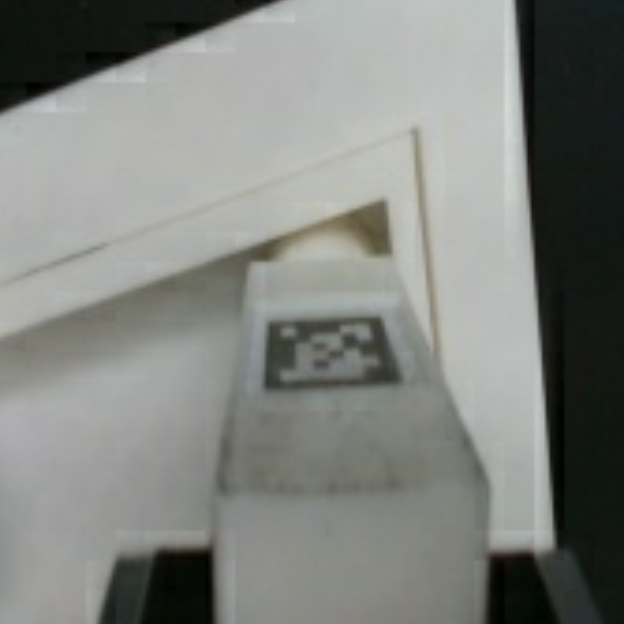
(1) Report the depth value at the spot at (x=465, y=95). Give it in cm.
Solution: Estimated at 11.9cm.
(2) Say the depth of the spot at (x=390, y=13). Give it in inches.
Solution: 4.6in, roughly.
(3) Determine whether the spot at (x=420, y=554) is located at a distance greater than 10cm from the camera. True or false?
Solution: False
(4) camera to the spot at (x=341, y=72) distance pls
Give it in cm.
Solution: The spot at (x=341, y=72) sits about 12.0cm away.
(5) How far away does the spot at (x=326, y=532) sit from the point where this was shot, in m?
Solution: Depth: 0.064m.
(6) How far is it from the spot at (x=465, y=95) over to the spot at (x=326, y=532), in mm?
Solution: That's roughly 73mm.
